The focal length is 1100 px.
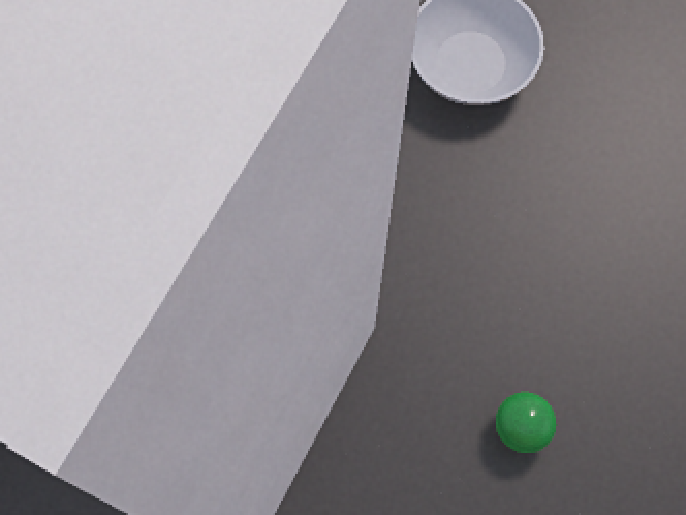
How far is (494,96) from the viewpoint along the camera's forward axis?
886 millimetres

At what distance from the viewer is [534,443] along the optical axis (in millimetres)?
781

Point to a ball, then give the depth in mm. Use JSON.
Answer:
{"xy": [525, 422], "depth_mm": 777}

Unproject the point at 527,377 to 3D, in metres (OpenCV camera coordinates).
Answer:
(0.138, 0.089, 0.830)

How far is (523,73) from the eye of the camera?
88.6cm

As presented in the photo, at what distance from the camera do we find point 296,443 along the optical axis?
71.2 centimetres

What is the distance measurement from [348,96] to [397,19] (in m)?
0.04

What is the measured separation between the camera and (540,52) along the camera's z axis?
872 mm

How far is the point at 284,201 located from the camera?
0.34 metres

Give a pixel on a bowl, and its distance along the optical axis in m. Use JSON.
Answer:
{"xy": [476, 44], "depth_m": 0.912}

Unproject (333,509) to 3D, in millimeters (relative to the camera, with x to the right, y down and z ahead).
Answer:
(-7, 180, 799)

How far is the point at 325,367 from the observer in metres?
0.66

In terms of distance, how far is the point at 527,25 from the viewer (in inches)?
35.04
